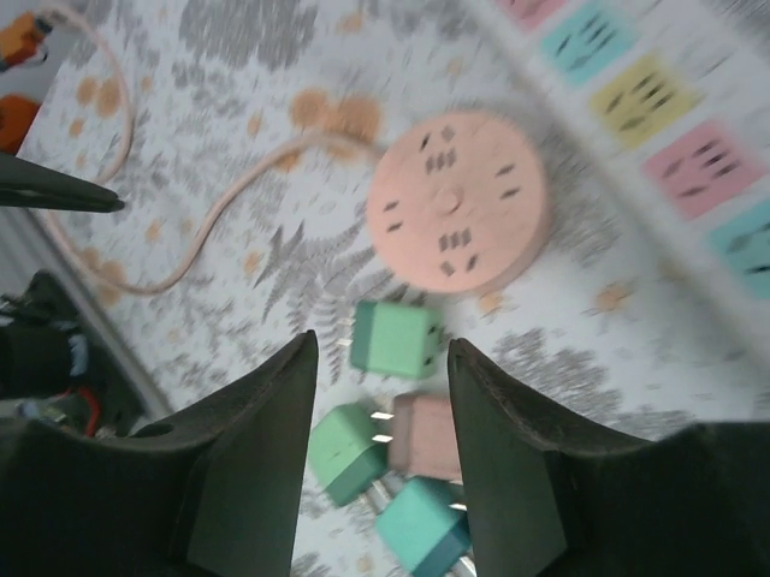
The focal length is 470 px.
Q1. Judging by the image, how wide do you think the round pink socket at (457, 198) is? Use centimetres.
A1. 10.0 centimetres

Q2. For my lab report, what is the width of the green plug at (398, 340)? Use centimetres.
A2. 5.1 centimetres

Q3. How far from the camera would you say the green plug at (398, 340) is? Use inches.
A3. 10.4 inches

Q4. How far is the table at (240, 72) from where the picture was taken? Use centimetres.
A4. 37.7 centimetres

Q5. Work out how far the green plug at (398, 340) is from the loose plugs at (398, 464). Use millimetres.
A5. 67 millimetres

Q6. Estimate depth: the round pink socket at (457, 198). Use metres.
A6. 0.252 metres

